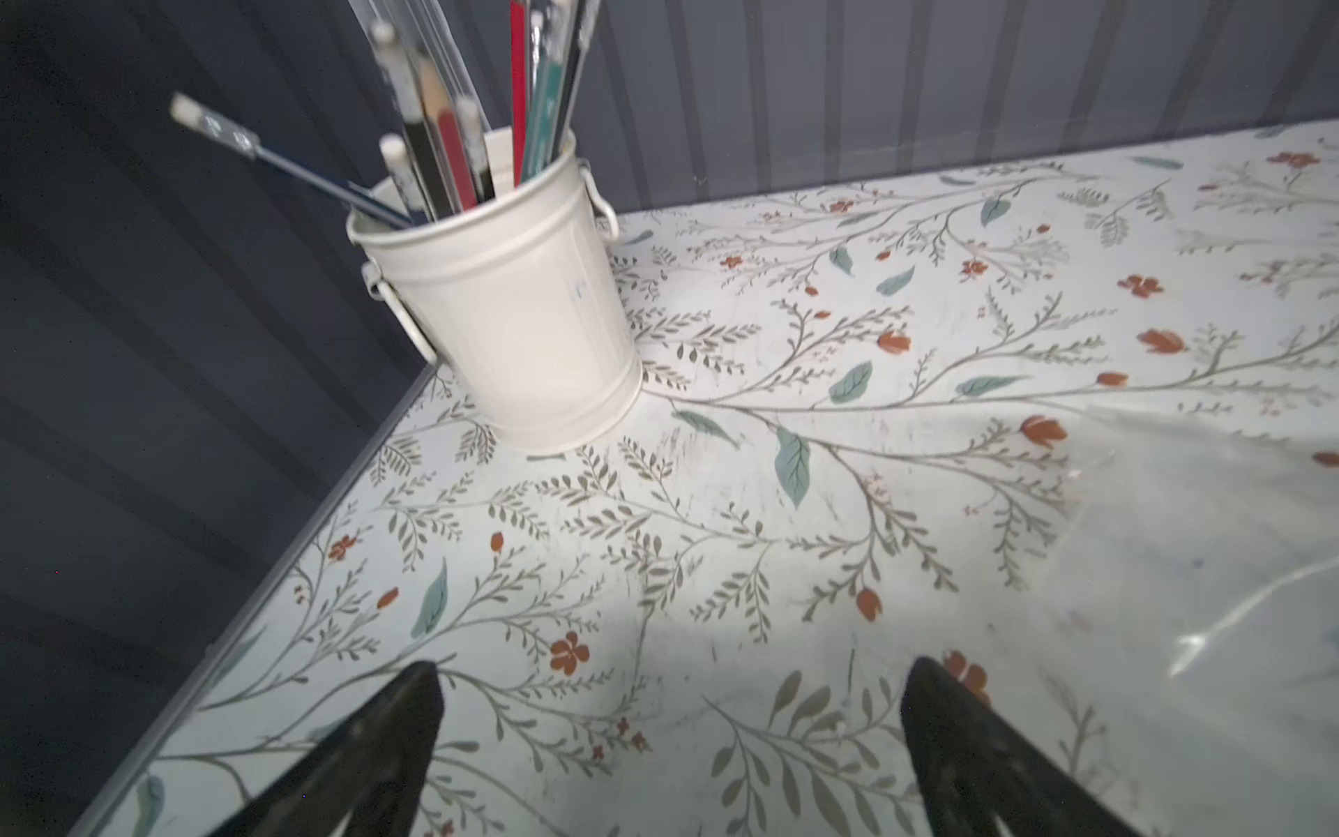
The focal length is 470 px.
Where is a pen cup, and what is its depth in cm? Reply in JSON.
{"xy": [495, 283], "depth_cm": 17.8}
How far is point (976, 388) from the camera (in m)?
0.207
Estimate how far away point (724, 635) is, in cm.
16.3
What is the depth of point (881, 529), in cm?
17.5
